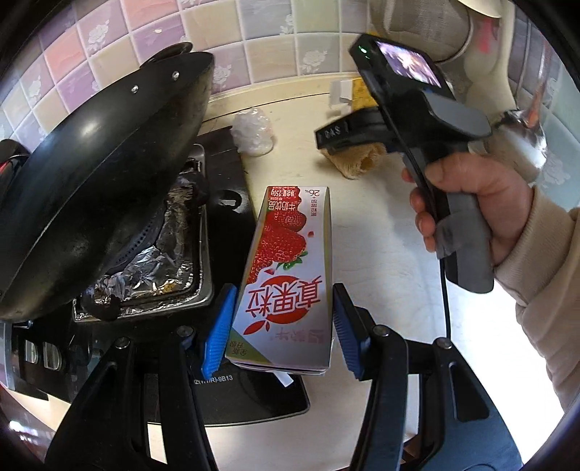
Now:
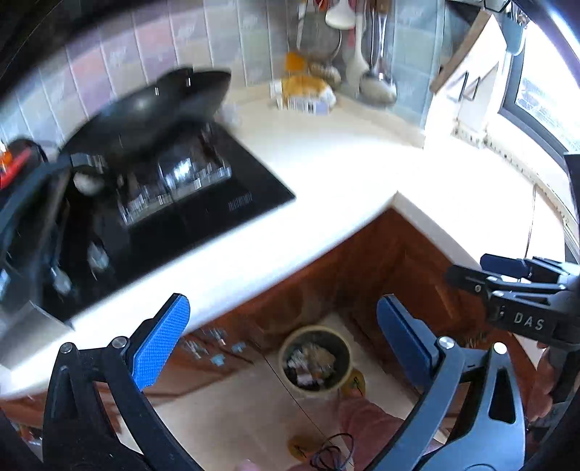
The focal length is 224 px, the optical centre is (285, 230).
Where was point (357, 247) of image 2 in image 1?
hidden
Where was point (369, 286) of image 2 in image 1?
hidden
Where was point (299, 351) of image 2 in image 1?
hidden
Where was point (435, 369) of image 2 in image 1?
on the gripper
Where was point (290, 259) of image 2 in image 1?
out of view
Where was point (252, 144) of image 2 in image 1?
hidden
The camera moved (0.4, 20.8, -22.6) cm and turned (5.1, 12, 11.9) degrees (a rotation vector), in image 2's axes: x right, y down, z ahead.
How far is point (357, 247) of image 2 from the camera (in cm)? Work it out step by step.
Match in image 1: hidden, so can't triangulate
Depth by eye ≈ 48.3 cm
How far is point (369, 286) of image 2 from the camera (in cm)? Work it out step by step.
Match in image 1: hidden, so can't triangulate
Depth by eye ≈ 60.2 cm
